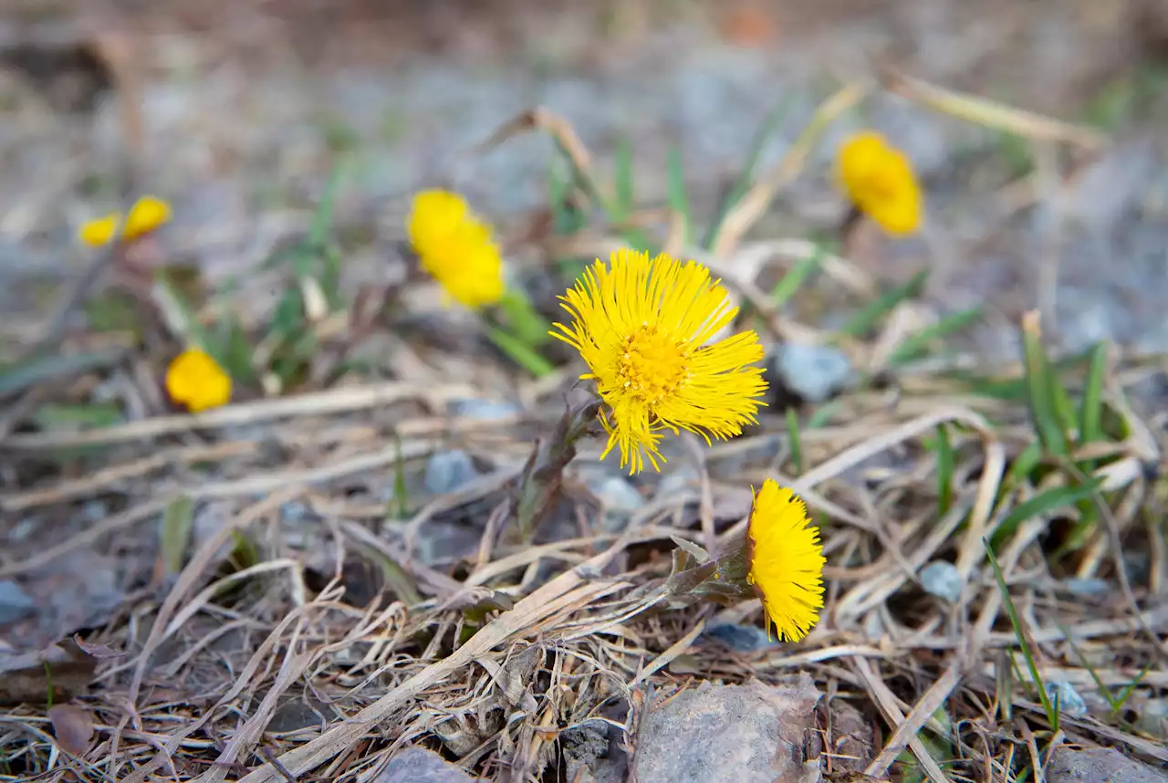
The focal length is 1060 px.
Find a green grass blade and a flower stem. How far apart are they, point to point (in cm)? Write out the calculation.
Green grass blade: pixel (1023, 640), depth ≈ 13.1 cm
Flower stem: pixel (550, 466), depth ≈ 13.8 cm
Gap across the image ≈ 6.2 cm
Depth gap = 13.8 - 13.1 = 0.7 cm
Total distance = √(gap across the image² + depth gap²) = √(6.2² + 0.7²) = 6.2 cm
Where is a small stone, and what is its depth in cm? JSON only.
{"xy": [812, 370], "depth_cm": 18.2}
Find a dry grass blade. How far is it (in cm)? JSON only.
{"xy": [991, 111], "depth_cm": 22.5}
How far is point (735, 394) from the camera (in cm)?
12.9
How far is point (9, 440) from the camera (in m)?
0.177
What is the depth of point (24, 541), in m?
0.163
